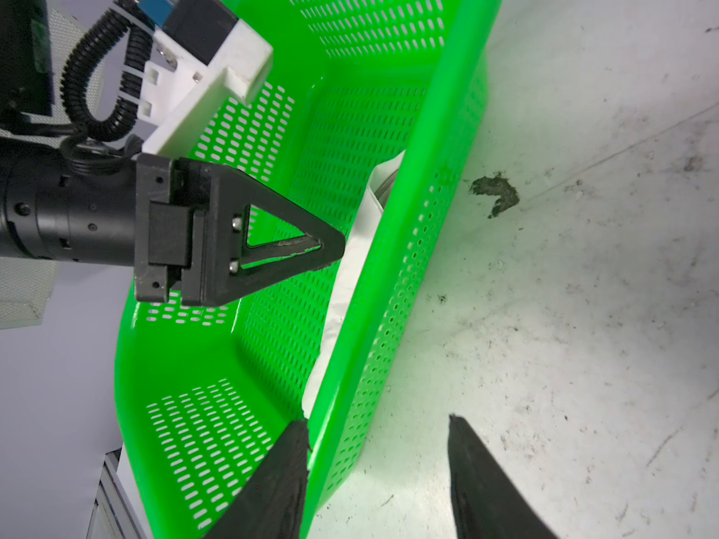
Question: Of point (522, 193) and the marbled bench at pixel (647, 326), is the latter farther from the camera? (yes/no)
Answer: No

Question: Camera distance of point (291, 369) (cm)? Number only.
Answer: 28.4

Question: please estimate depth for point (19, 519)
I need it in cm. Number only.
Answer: 50.1

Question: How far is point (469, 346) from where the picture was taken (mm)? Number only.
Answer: 187

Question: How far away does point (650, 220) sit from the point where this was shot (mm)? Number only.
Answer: 141

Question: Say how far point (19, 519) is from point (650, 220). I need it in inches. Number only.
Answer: 33.3

